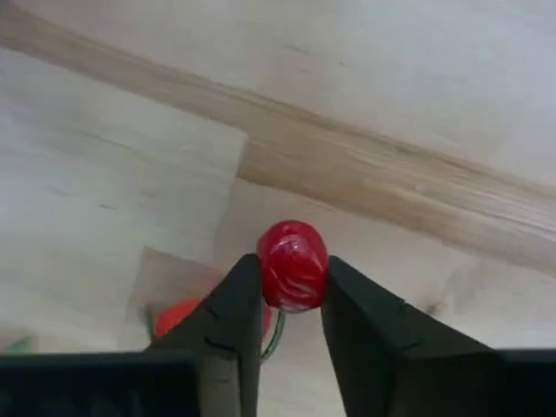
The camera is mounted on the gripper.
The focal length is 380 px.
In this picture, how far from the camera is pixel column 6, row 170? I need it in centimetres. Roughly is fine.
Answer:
11 centimetres
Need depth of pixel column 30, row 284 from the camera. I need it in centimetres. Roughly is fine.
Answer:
12 centimetres
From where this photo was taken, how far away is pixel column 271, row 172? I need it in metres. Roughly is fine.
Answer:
0.11 metres
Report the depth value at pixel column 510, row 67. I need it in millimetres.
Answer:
104 millimetres
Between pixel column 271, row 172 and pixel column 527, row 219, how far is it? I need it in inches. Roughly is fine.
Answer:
3 inches
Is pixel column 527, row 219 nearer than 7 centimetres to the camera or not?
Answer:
no
